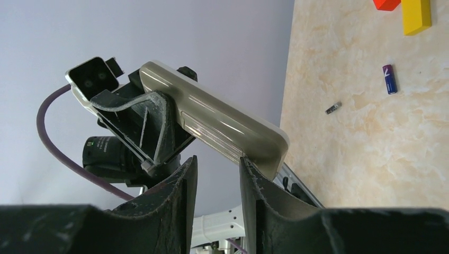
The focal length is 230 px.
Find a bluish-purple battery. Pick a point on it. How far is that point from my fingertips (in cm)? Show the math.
Where the fingertips would meet: pixel (218, 160), depth ≈ 14.9 cm
Bluish-purple battery: pixel (389, 78), depth ≈ 32.6 cm
Ahead = object depth - fingertip depth = 32.6 - 14.9 = 17.7 cm
Right of the fingertips ≈ 24.2 cm
Down from the fingertips ≈ -9.3 cm
Straight-line distance = sqrt(ahead^2 + right^2 + down^2) = sqrt(17.7^2 + 24.2^2 + (-9.3)^2) = 31.4 cm
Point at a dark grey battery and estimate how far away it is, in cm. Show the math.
Location: (332, 108)
Opposite edges: (326, 112), (341, 103)
Size in the image = sqrt((341 - 326)^2 + (112 - 103)^2) = 17 px
Physical size ≈ 3.7 cm
Distance = focal length * physical size / size in the image = 230 * 3.7 / 17 = 50.1 cm
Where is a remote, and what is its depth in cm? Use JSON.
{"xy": [212, 119], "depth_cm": 15.6}
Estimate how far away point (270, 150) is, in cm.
14.2
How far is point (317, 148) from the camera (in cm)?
52.4
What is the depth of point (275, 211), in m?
0.06
